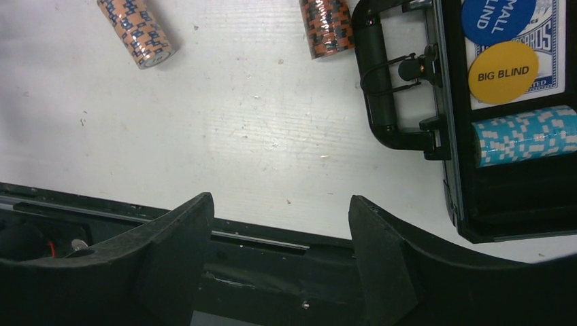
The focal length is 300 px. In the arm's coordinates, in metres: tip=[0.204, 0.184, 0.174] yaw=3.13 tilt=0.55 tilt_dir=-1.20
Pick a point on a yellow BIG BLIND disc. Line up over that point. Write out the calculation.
Yellow BIG BLIND disc: at (503, 71)
Spot straight below the gripper: (320, 121)
Error right in the image ≈ 0.145 m
Error up in the image ≈ 0.056 m
Image right, in the arm's axes = (cos(yaw), sin(yaw)) = (cos(3.13), sin(3.13)) = (-1.000, 0.012)
Image up, in the arm's axes = (-sin(yaw), cos(yaw)) = (-0.012, -1.000)
Move = error right × image right + error up × image up = 0.145 × (-1.000, 0.012) + 0.056 × (-0.012, -1.000) = (-0.146, -0.054) m
Goal = tip + move = (0.204, 0.184) + (-0.146, -0.054) = (0.058, 0.130) m
Distance to move = √((-0.146)² + (-0.054)²) = 0.156 m
Already lined up (within 0.02 m)? 0.156 ≥ 0.02, so no
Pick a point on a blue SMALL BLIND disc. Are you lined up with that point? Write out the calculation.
Blue SMALL BLIND disc: at (499, 19)
Spot straight below the gripper: (320, 121)
Error right in the image ≈ 0.133 m
Error up in the image ≈ 0.093 m
Image right, in the arm's axes = (cos(yaw), sin(yaw)) = (cos(3.13), sin(3.13)) = (-1.000, 0.012)
Image up, in the arm's axes = (-sin(yaw), cos(yaw)) = (-0.012, -1.000)
Move = error right × image right + error up × image up = 0.133 × (-1.000, 0.012) + 0.093 × (-0.012, -1.000) = (-0.134, -0.091) m
Goal = tip + move = (0.204, 0.184) + (-0.134, -0.091) = (0.070, 0.093) m
Distance to move = √((-0.134)² + (-0.091)²) = 0.162 m
Lined up (within 0.02 m)? 0.162 ≥ 0.02, so no
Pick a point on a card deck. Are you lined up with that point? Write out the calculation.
Card deck: at (548, 42)
Spot straight below the gripper: (320, 121)
Error right in the image ≈ 0.172 m
Error up in the image ≈ 0.076 m
Image right, in the arm's axes = (cos(yaw), sin(yaw)) = (cos(3.13), sin(3.13)) = (-1.000, 0.012)
Image up, in the arm's axes = (-sin(yaw), cos(yaw)) = (-0.012, -1.000)
Move = error right × image right + error up × image up = 0.172 × (-1.000, 0.012) + 0.076 × (-0.012, -1.000) = (-0.173, -0.074) m
Goal = tip + move = (0.204, 0.184) + (-0.173, -0.074) = (0.031, 0.110) m
Distance to move = √((-0.173)² + (-0.074)²) = 0.188 m
Lined up (within 0.02 m)? 0.188 ≥ 0.02, so no
